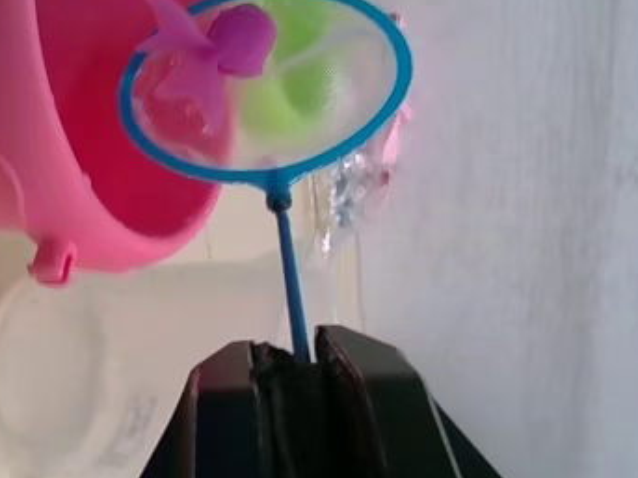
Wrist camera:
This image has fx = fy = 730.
**Question:** Depth comparison between the pink fish at (201, 64) and point (484, 343): which is farther?
1) the pink fish at (201, 64) 2) point (484, 343)
**Answer:** 2

**Question:** Depth comparison between point (586, 4) and point (434, 465): which is farther?
1) point (586, 4) 2) point (434, 465)
**Answer:** 1

**Question:** Depth comparison between point (12, 209) and point (337, 0): which is farther?
1) point (12, 209) 2) point (337, 0)
**Answer:** 2

